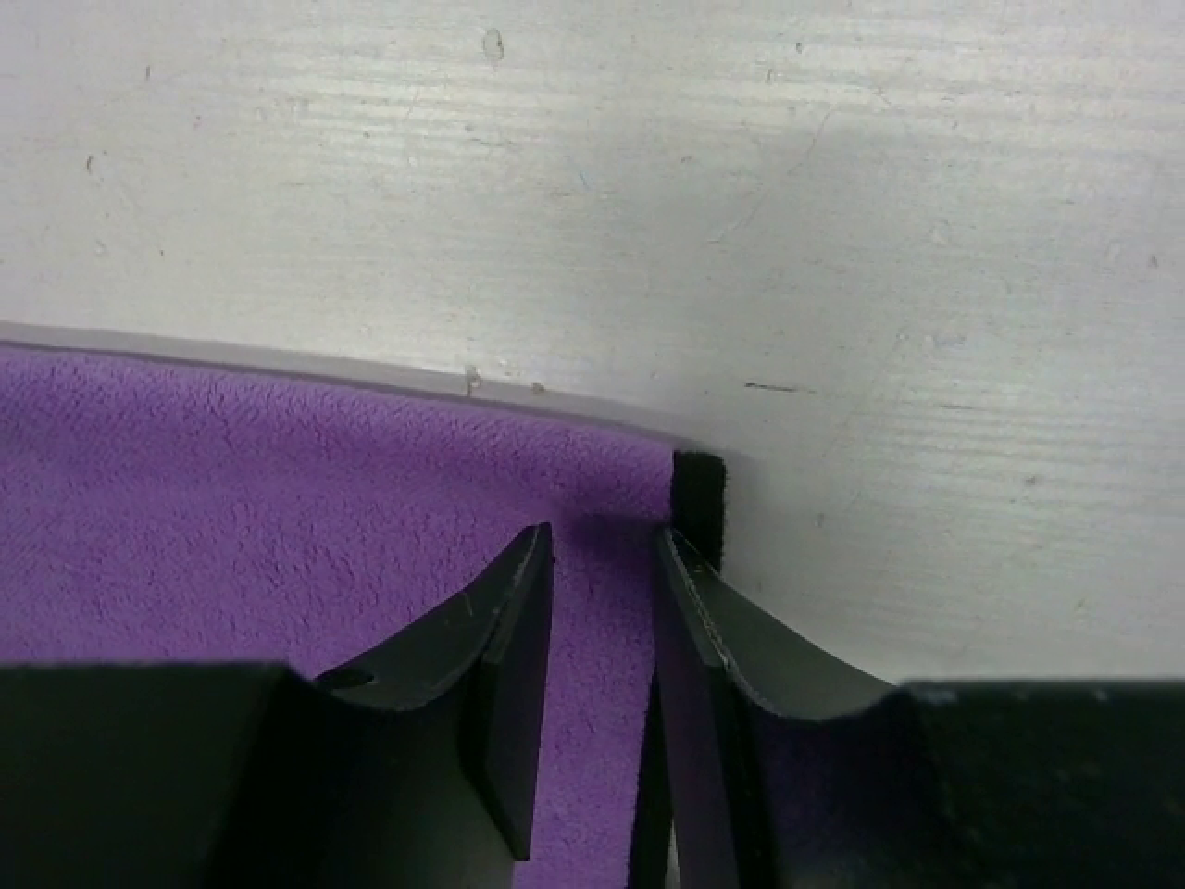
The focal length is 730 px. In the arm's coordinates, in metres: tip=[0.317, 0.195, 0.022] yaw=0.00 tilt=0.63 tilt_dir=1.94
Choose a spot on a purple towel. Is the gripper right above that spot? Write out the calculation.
Purple towel: at (195, 513)
Going straight down, the gripper lands at: (611, 527)
Error right in the picture ≈ -0.107 m
Error up in the picture ≈ -0.007 m
Picture right, in the arm's axes = (cos(yaw), sin(yaw)) = (cos(0.00), sin(0.00)) = (1.000, 0.000)
Picture up, in the arm's axes = (-sin(yaw), cos(yaw)) = (0.000, 1.000)
Move = error right · picture right + error up · picture up = -0.107 · (1.000, 0.000) + (-0.007) · (0.000, 1.000) = (-0.107, -0.007) m
Target = tip + move = (0.317, 0.195) + (-0.107, -0.007) = (0.210, 0.188) m
Distance to move = √((-0.107)² + (-0.007)²) = 0.107 m
Lined up (within 0.02 m)? 0.107 ≥ 0.02, so no
